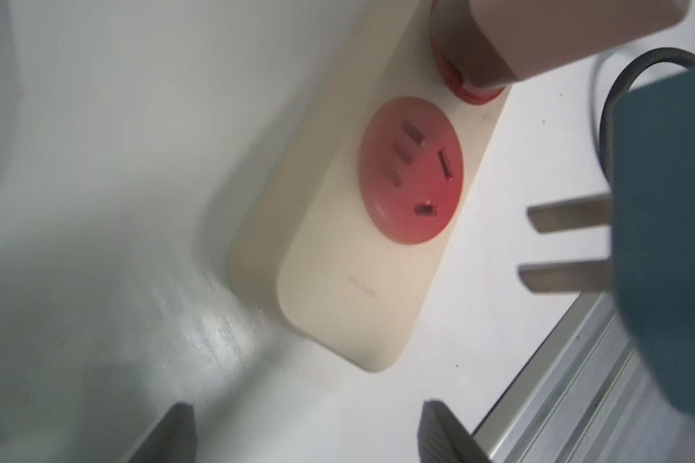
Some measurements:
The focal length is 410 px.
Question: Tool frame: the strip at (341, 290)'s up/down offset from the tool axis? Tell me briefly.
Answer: Around 2.1 centimeters up, I think.

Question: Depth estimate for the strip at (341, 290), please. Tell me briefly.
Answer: The depth is 10.1 centimeters.

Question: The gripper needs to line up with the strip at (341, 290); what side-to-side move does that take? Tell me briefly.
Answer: Should be 0.9 centimeters right.

